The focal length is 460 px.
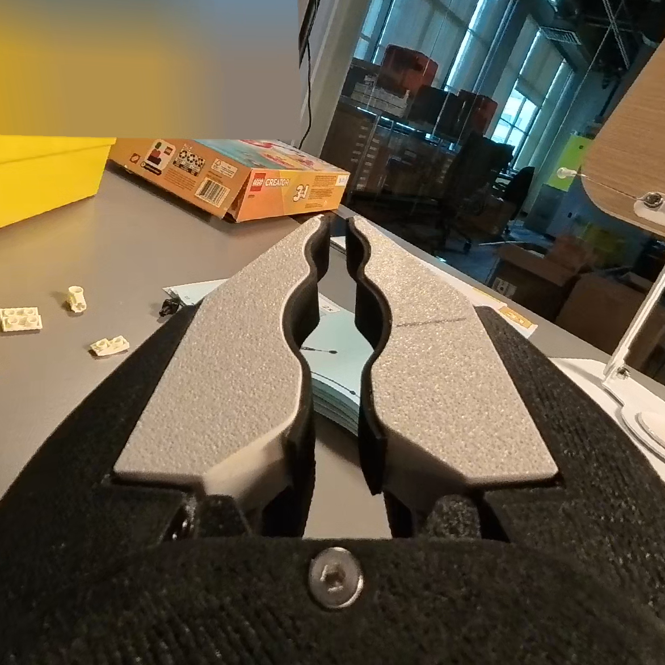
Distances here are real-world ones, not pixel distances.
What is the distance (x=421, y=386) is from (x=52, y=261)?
0.295 meters

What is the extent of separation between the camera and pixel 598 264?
3661 mm

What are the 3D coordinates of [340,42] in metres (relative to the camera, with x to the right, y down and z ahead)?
(0.073, -2.318, 3.301)

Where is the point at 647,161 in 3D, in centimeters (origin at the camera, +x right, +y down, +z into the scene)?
(25.6, -14.0, 34.6)

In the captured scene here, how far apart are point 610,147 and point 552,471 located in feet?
1.324

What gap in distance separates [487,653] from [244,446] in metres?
0.038

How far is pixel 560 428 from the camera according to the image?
0.073 m

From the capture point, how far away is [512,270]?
2.997m

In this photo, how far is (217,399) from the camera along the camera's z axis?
79mm

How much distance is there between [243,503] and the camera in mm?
74

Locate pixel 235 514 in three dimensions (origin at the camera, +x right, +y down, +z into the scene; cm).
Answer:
(-1.2, 2.3, 6.4)

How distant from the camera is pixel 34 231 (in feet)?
1.041

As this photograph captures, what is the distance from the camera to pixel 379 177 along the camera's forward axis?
4.163 metres

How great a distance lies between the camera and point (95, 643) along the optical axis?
0.169 ft

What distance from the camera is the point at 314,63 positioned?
123.40 inches
